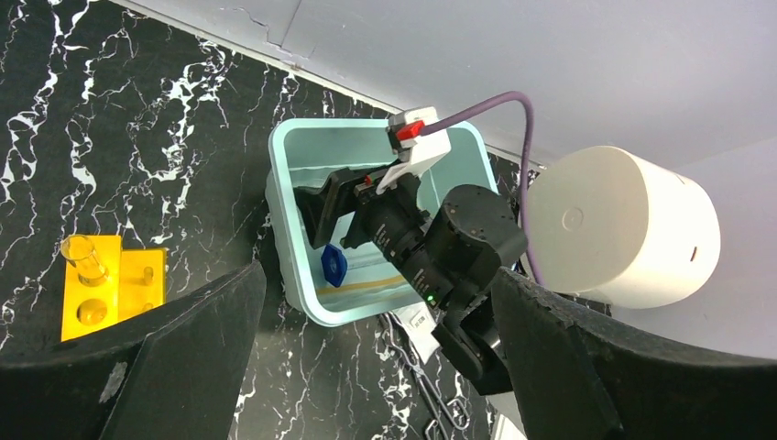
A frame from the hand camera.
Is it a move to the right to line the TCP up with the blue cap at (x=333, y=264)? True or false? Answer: false
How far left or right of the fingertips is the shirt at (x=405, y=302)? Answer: not in view
